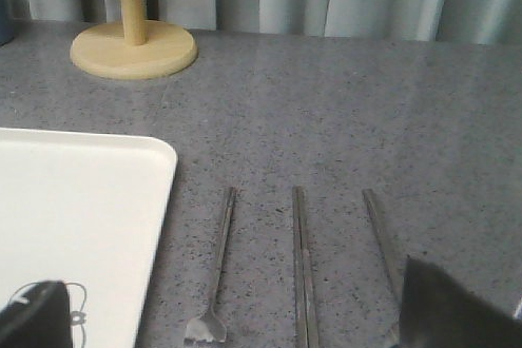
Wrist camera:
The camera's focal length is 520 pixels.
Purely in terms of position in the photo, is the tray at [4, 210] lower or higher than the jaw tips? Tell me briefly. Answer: In the photo, the tray at [4, 210] appears higher than the jaw tips.
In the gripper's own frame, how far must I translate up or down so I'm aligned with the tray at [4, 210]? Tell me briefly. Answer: It's 0.095 m down in the gripper's frame.
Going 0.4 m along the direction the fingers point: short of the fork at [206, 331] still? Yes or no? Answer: no
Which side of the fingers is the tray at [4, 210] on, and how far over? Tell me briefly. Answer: About 0.175 m left.
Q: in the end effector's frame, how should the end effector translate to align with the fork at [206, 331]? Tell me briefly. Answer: Just 0.018 m left and 0.128 m down.
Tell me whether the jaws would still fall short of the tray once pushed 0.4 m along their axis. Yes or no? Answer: no
